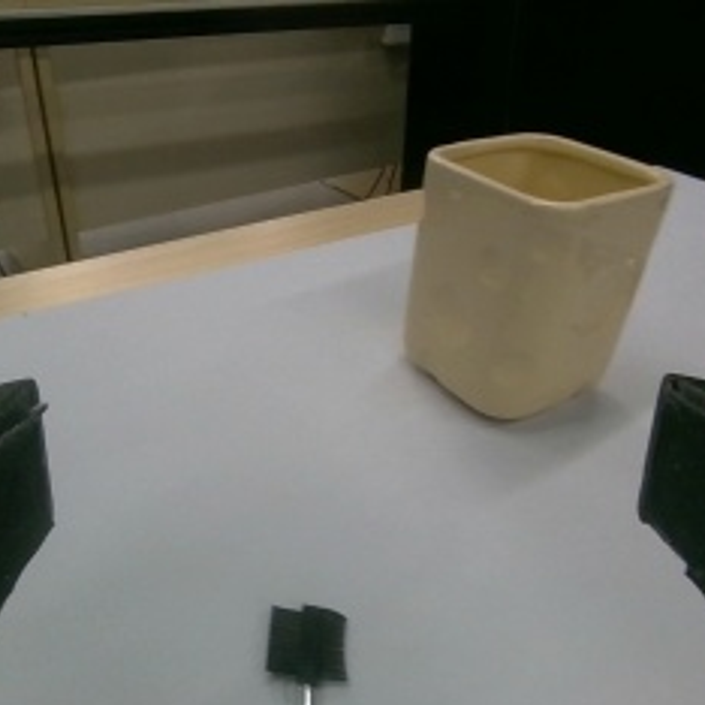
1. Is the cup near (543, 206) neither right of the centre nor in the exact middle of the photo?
no
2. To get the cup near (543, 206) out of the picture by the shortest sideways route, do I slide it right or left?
right
